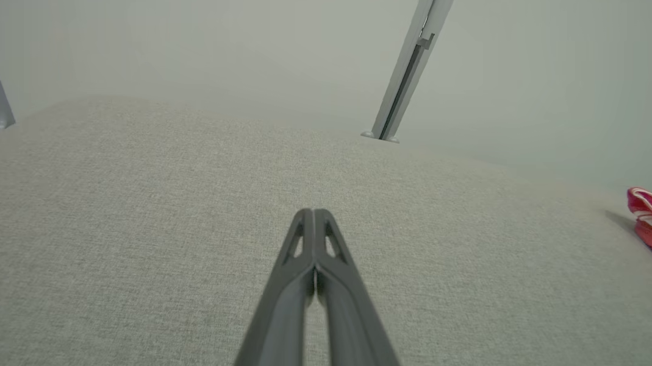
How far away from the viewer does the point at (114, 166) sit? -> 280 millimeters
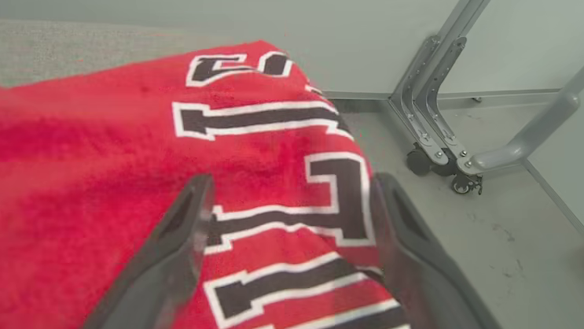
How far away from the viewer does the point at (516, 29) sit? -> 846 millimeters
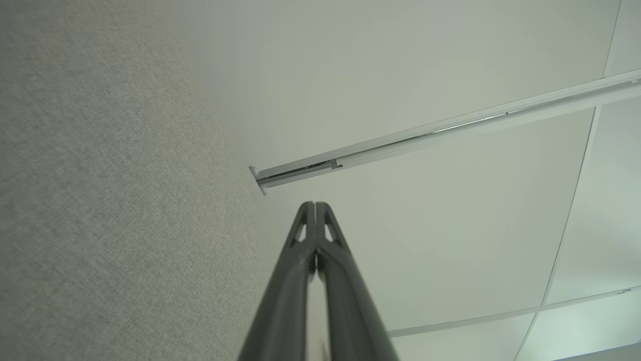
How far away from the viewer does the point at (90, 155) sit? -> 159 millimeters
